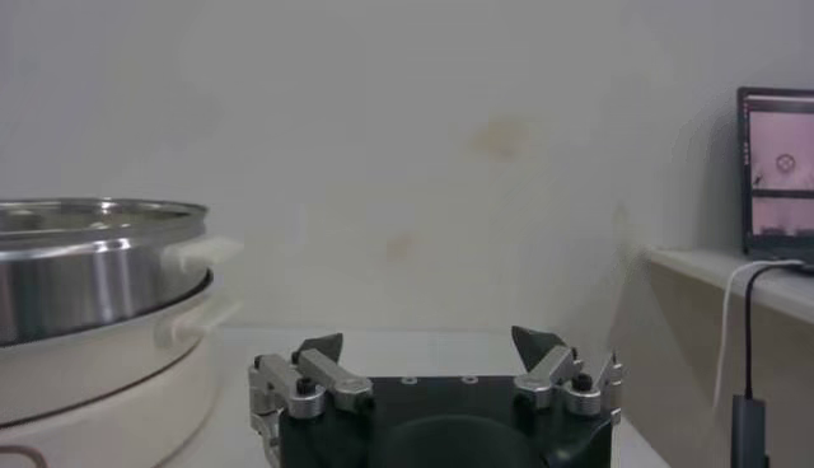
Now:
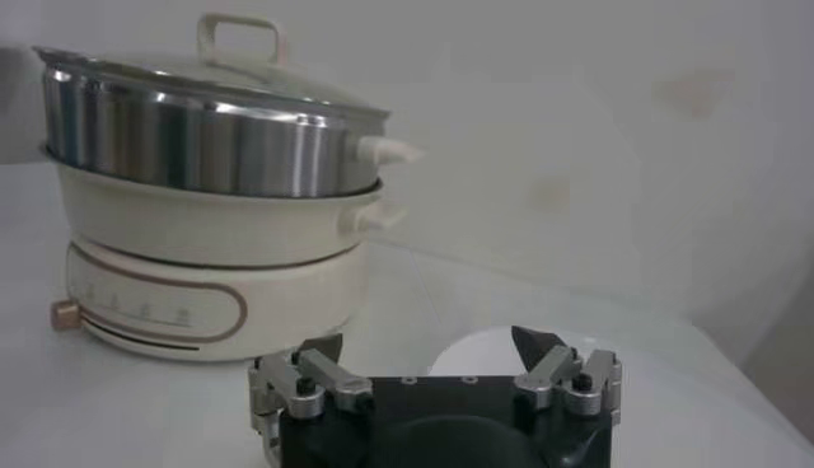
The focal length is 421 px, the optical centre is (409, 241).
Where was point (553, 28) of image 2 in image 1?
[379, 105]
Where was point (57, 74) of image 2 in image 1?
out of view
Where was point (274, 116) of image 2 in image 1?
[66, 251]
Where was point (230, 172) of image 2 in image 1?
[14, 320]
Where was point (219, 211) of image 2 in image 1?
[9, 360]
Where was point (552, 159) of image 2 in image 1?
[404, 218]
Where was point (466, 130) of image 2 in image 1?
[319, 204]
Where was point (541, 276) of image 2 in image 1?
[418, 327]
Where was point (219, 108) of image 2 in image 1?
out of view
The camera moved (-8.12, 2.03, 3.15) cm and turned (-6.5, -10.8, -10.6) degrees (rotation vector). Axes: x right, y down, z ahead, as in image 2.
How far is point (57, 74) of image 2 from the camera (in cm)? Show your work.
Match in image 1: out of view, so can't triangulate
Depth by eye ≈ 27.4 cm
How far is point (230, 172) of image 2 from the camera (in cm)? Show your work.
Match in image 1: (14, 320)
Lens distortion: small
With the camera's turn undone = (14, 320) rotated by (6.5, 10.8, 10.6) degrees = (141, 208)
Shift in x = 141 − 230 = -89 px
Pixels from centre = 141 − 409 = -268 px
Depth = (focal length × move right − pixels from centre × move ahead) / shift = (421 × (-8.12) − (-268) × 3.15) / (-89) = (-3418.52 − (-844.2)) / (-89) = -2574.32 / (-89) = 28.9 cm
